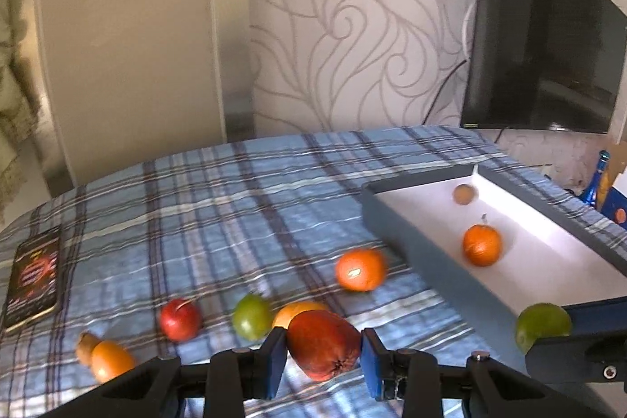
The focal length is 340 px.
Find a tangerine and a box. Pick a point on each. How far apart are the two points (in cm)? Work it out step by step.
Tangerine: at (362, 269), depth ~ 24.8 cm
Box: at (432, 263), depth ~ 25.3 cm
Offset in the image plane ~ 5.7 cm
Depth offset = 25.3 - 24.8 = 0.5 cm
Total distance = sqrt(offset in the image plane**2 + depth offset**2) = sqrt(5.7**2 + 0.5**2) = 5.7 cm
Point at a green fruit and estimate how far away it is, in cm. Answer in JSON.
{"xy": [251, 316], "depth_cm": 22.2}
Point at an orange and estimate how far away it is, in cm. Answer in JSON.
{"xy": [112, 360], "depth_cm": 18.1}
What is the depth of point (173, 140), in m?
0.50
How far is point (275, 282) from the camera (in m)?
0.27
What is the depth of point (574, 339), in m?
0.09
